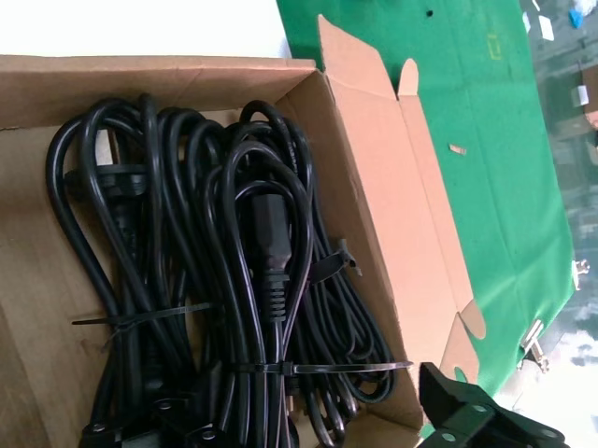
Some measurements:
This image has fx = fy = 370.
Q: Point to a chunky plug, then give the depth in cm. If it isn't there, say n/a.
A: (269, 244), 16.3 centimeters
